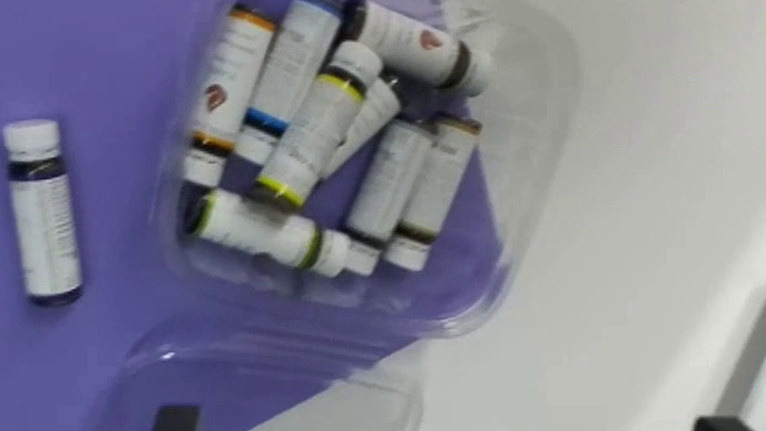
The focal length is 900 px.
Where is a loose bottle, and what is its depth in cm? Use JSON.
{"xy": [48, 221], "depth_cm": 38.2}
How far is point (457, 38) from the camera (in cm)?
42.6
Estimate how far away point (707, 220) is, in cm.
55.5
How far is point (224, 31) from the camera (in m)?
0.388
